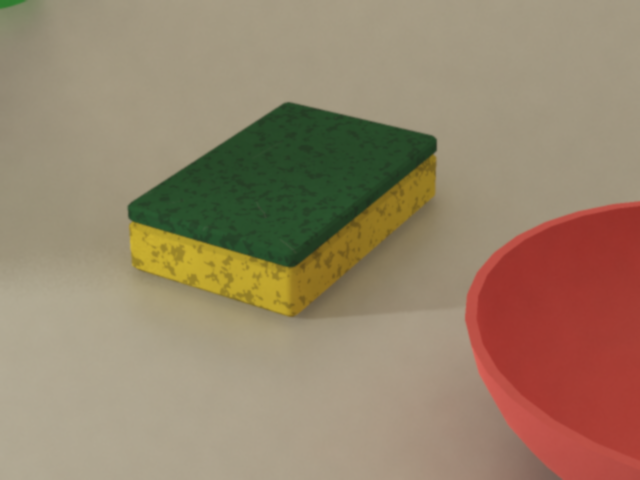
What's the camera depth reading for the sponge located at (283,206)? In centimeters, please. Answer in a sentence.
=> Relative to the camera, the sponge located at (283,206) sits at a depth of 47.3 cm.
What's the camera's distance to the point at (275,97)? In centimeters, please. Answer in a sentence.
=> The range from the camera to the point at (275,97) is 61.5 cm.
Depth-wise, which is further back, the point at (170,207) or the point at (231,4)? Answer in a sentence.
=> Measured from the camera, the farther of the point at (170,207) and the point at (231,4) is the point at (231,4).
What depth would a depth sensor at the camera report for the point at (501,338)? In centimeters, please. Tell me briefly.
=> The depth of the point at (501,338) is 39.9 cm.
distance camera the point at (569,438)
In centimeters, please. Answer in a sentence.
=> From the viewpoint of this photo, the point at (569,438) is 33.3 cm away.
Which one is closer up, the point at (386,120) or the point at (271,277)? Answer in a sentence.
=> Measured from the camera, the closer of the point at (386,120) and the point at (271,277) is the point at (271,277).
